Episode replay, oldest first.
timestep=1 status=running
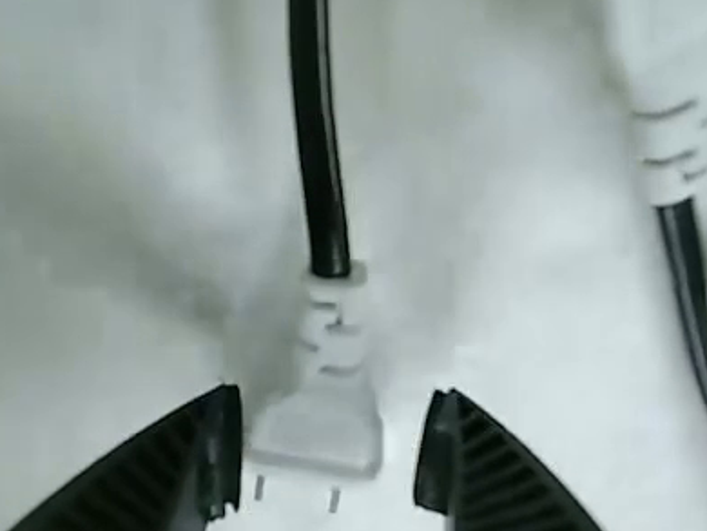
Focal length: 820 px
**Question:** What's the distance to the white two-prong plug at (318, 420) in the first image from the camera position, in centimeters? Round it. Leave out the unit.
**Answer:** 12

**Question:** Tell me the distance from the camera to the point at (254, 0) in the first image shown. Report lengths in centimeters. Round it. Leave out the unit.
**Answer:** 10

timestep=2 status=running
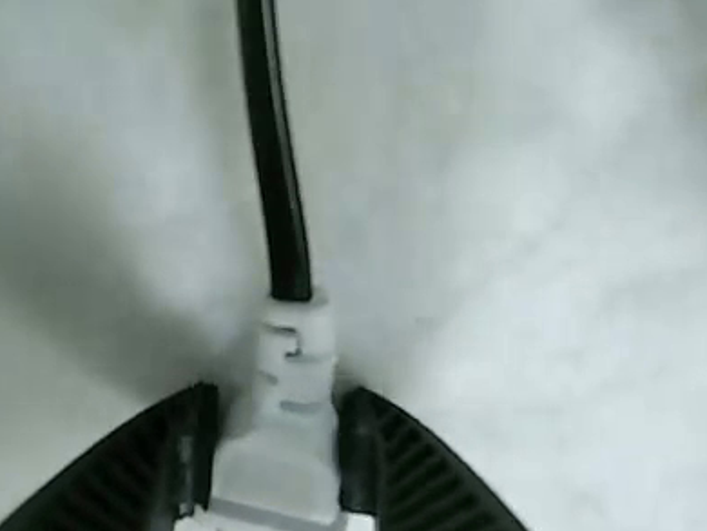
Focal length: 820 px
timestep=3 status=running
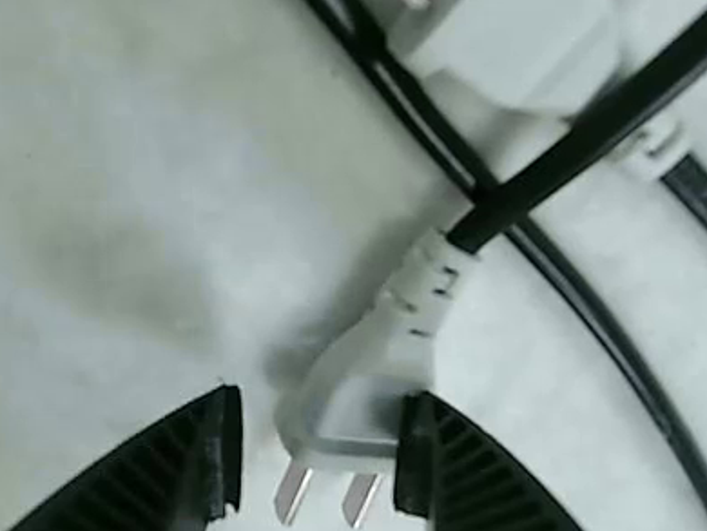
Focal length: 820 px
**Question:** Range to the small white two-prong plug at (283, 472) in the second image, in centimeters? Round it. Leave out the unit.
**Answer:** 12

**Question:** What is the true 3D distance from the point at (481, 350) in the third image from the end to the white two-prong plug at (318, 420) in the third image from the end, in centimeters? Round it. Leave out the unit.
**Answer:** 3

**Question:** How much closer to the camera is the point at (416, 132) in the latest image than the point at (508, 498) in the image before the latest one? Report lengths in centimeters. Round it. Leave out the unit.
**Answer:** 3

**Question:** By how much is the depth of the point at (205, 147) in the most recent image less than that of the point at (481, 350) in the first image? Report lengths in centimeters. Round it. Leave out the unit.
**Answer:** 2

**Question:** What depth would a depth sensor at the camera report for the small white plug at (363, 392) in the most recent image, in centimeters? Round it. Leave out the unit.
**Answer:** 12

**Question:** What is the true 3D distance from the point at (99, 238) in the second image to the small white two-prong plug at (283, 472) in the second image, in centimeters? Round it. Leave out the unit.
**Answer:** 4

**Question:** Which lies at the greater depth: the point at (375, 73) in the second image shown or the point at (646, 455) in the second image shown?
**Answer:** point at (646, 455) in the second image shown

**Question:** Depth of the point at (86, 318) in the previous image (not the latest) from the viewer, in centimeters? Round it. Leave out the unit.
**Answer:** 12

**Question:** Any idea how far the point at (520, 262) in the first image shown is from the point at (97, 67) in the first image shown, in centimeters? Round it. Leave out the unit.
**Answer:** 6

